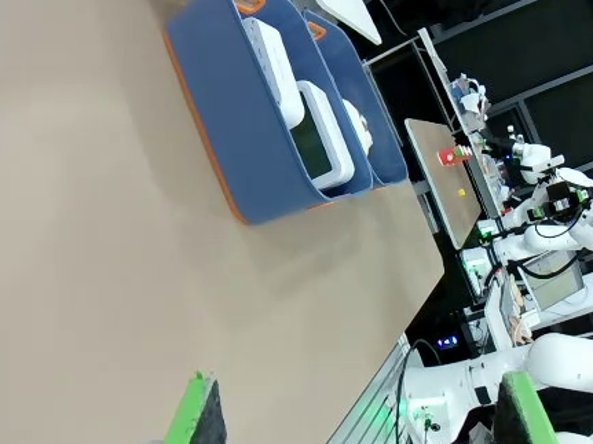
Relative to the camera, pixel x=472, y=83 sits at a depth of 3439 mm.
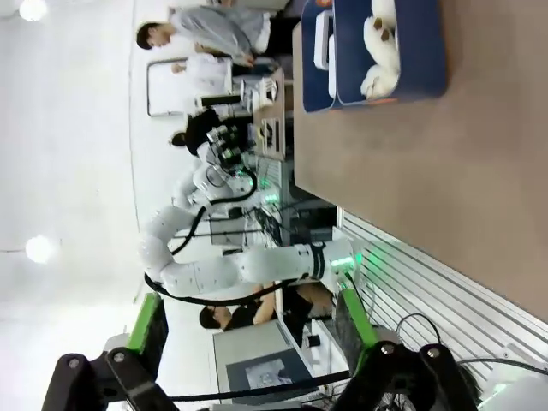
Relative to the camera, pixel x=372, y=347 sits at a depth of 94 mm.
